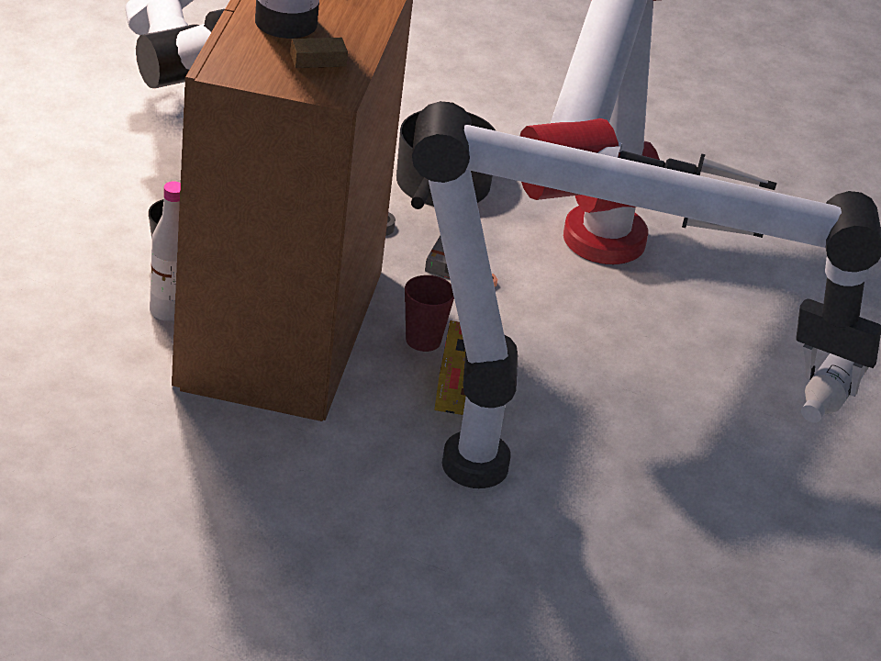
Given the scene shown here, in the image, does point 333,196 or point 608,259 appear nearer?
point 333,196

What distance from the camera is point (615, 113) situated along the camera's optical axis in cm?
348.4

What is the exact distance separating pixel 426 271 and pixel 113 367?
56.7 centimetres

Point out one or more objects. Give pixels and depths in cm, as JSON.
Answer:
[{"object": "cup", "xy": [427, 311], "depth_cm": 330.0}, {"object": "bottle", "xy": [165, 256], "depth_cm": 327.5}]

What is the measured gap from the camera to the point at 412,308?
10.857ft

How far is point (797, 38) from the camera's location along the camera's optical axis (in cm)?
428.4

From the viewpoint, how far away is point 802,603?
3007 millimetres

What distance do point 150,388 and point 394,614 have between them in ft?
1.864

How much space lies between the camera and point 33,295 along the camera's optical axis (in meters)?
3.363

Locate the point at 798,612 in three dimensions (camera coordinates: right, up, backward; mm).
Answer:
(497, -391, -2992)

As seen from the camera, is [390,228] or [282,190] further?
[390,228]

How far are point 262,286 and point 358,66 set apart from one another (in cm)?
34.8

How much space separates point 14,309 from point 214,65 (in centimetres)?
62.6

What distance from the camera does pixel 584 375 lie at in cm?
335.6

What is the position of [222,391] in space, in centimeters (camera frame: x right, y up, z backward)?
(-32.3, -9.1, -320.4)

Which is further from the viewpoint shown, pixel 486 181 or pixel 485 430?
pixel 486 181

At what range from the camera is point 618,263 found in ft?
11.798

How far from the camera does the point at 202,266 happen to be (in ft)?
10.084
